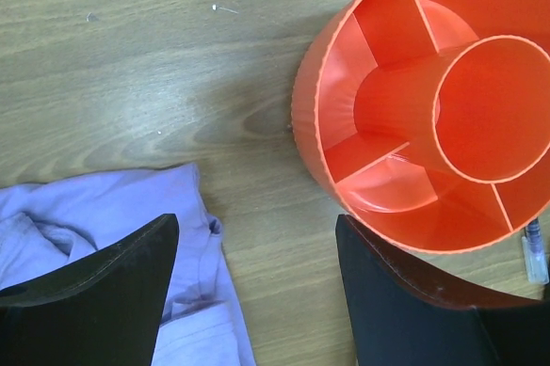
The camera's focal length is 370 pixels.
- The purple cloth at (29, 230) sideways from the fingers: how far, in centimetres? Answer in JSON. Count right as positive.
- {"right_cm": -14.7}
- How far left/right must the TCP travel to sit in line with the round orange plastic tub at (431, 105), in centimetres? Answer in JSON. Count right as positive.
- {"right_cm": 7.3}
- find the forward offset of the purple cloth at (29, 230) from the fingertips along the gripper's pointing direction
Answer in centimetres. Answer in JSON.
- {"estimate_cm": 4.0}
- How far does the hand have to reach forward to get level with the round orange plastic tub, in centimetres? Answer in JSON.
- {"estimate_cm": 3.8}
